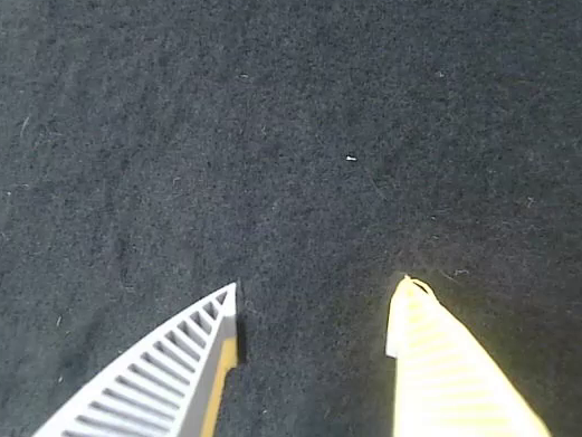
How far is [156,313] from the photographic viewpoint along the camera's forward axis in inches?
6.46

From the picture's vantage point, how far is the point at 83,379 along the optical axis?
160 mm

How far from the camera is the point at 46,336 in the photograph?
0.546ft

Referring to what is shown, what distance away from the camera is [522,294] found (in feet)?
0.51

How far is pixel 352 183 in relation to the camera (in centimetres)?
17.1

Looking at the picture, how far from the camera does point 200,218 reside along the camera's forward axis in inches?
6.81

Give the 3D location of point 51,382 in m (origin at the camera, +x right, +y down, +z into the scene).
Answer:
(-0.077, 0.053, 0.161)

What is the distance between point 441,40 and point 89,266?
147 mm

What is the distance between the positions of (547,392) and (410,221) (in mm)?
61

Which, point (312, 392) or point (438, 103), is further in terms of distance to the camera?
point (438, 103)

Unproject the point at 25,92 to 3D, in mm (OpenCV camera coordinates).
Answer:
(-107, -51, 200)

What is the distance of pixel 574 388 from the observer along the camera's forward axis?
145 mm

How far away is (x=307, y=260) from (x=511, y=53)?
0.333ft

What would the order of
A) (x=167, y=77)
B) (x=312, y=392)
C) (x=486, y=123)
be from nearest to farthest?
(x=312, y=392) → (x=486, y=123) → (x=167, y=77)

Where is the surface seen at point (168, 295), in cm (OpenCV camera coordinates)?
(-4.0, 2.5, 16.6)

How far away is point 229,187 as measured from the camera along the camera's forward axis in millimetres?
176

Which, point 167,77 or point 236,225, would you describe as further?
point 167,77

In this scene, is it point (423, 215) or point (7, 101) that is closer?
point (423, 215)

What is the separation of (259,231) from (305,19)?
0.09 meters

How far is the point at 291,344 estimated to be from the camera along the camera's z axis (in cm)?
15.6

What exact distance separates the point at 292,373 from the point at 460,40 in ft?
0.42

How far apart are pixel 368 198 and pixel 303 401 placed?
67 mm

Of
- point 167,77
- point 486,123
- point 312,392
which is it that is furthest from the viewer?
point 167,77
